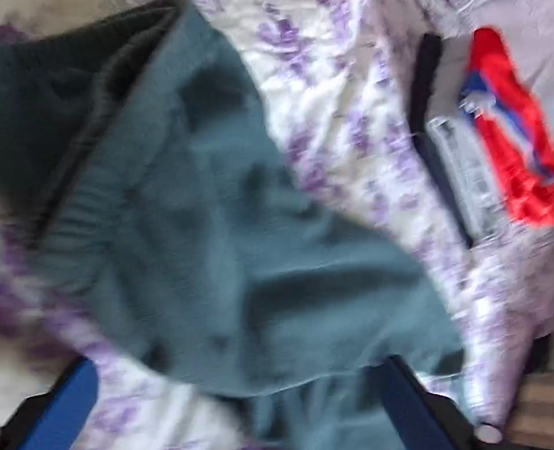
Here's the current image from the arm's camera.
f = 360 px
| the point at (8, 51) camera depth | 0.091 m |
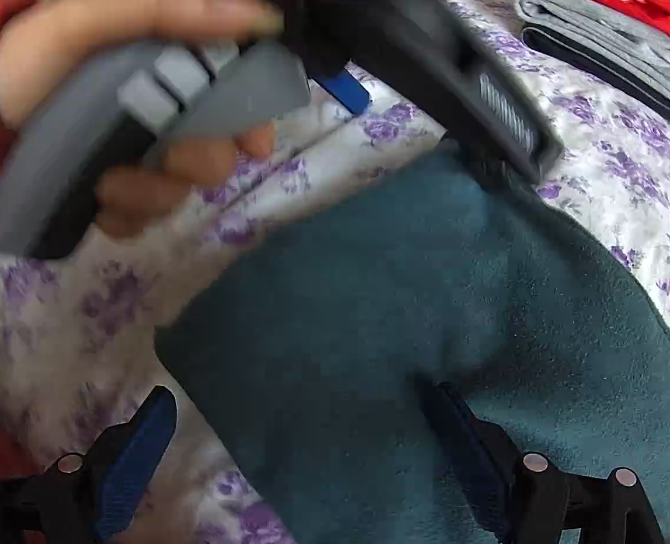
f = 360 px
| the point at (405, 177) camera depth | 0.153 m |
